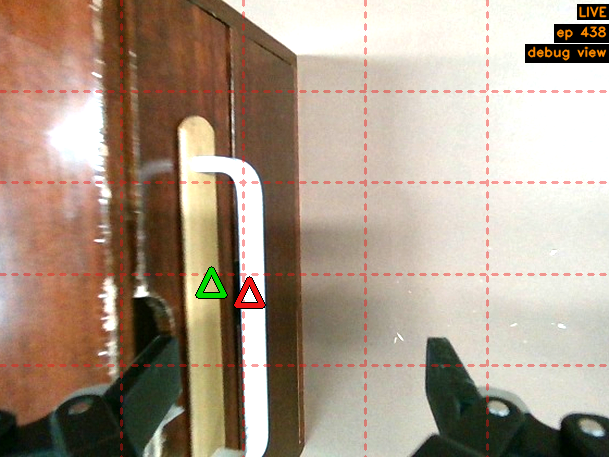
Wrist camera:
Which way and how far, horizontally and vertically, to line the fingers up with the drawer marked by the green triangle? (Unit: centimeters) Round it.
left by 5; up by 2
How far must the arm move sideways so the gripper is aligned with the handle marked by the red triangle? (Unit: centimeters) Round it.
left by 3
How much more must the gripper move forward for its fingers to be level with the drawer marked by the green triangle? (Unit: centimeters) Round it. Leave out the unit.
5
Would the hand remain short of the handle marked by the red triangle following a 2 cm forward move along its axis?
yes
